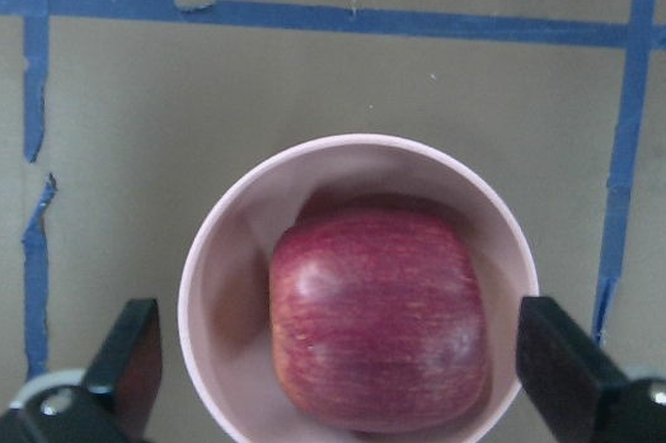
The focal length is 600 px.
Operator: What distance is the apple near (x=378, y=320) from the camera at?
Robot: Estimated at 18.2 centimeters.
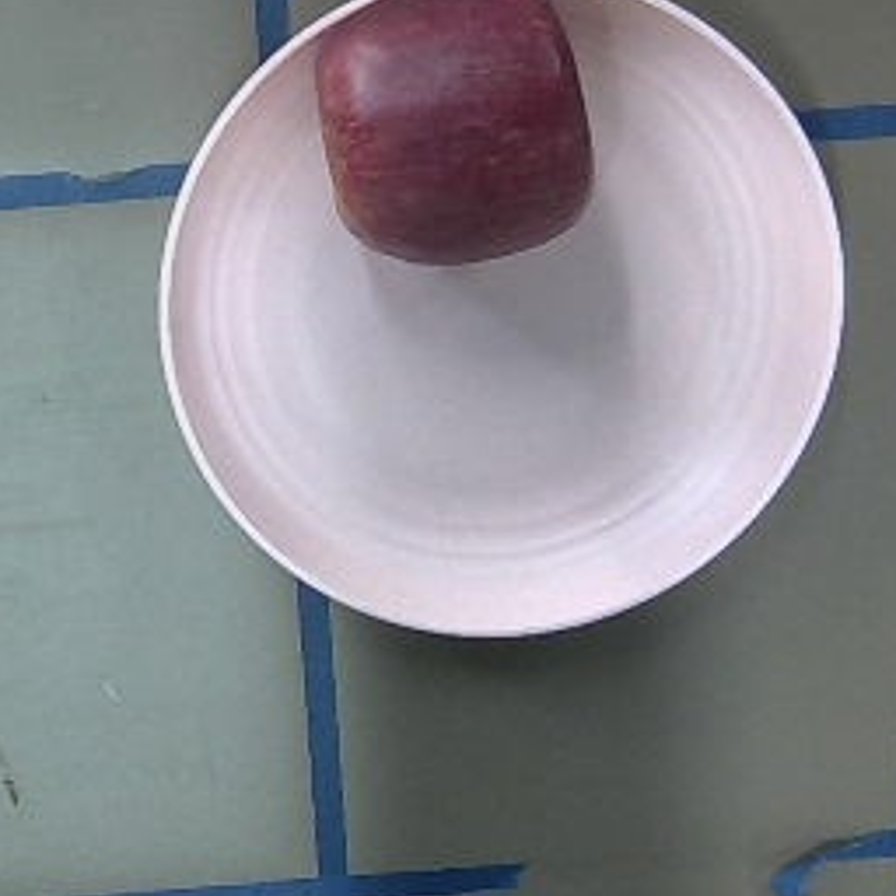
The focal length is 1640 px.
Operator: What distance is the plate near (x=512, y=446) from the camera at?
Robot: Estimated at 49.7 centimeters.
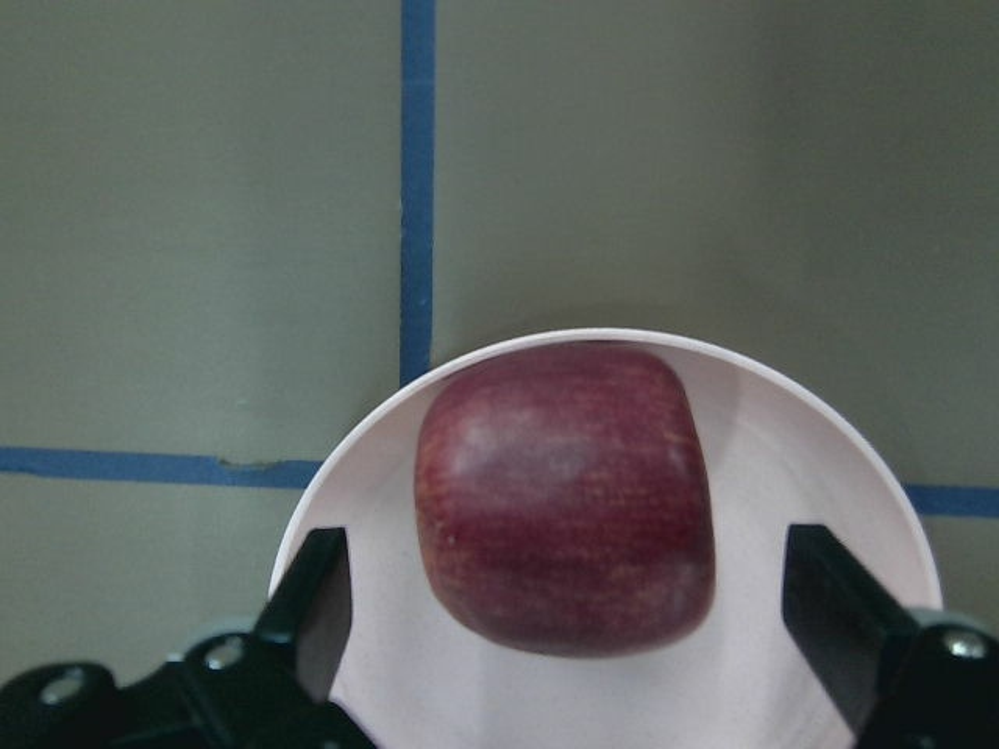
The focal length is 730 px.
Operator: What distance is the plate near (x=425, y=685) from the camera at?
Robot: Estimated at 23.9 centimeters.
